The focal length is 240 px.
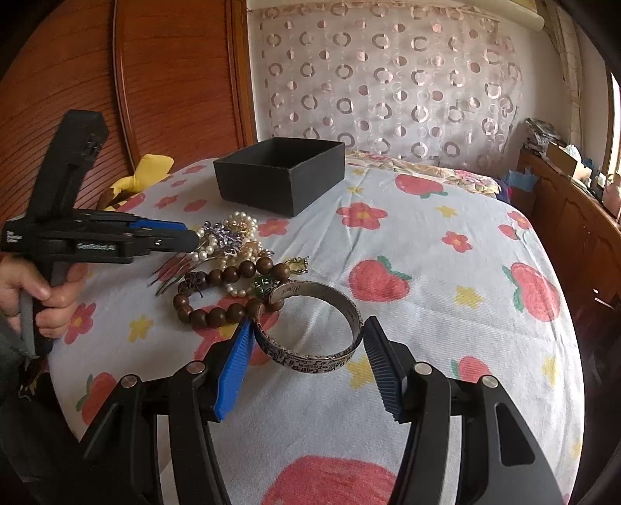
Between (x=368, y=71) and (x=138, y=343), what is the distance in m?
2.142

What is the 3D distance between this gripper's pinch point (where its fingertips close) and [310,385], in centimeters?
3.4

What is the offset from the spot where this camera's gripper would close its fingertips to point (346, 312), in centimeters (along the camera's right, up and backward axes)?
(2.1, 0.6, -1.0)

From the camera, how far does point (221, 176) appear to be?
0.919 feet

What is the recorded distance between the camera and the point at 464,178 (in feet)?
3.347

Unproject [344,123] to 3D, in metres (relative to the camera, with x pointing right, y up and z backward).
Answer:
(0.303, 1.200, -1.818)

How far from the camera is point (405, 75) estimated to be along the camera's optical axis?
1.347 metres

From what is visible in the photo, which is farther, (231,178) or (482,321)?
(231,178)

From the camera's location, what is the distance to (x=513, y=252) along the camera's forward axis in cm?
19.9

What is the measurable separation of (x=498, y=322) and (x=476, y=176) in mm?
1302

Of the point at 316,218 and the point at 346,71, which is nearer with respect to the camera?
the point at 316,218

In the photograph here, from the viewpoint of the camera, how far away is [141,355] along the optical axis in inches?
5.26

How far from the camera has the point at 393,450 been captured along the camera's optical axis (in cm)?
8.9

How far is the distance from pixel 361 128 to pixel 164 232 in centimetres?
206.1

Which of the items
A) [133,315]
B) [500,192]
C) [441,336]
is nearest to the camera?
[441,336]

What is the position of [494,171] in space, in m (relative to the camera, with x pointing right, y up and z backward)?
(1.581, 0.769, -1.481)

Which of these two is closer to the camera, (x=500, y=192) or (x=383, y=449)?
(x=383, y=449)

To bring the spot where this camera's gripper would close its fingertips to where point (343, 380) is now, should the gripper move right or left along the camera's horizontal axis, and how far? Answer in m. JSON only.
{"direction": "right", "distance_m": 0.018}

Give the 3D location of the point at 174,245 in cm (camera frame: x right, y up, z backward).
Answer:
(-10.7, 1.3, -16.7)

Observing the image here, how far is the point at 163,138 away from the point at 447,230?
3.501ft

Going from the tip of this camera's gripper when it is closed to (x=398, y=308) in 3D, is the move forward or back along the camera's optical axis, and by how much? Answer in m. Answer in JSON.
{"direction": "forward", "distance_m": 0.031}

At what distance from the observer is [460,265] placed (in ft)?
0.617

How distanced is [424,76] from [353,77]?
1.926ft

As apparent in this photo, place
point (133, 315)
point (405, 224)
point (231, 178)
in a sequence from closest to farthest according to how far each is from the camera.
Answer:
point (133, 315)
point (405, 224)
point (231, 178)

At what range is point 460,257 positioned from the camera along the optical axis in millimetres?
197

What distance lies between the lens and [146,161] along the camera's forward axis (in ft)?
1.851

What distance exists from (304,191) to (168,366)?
0.212 meters
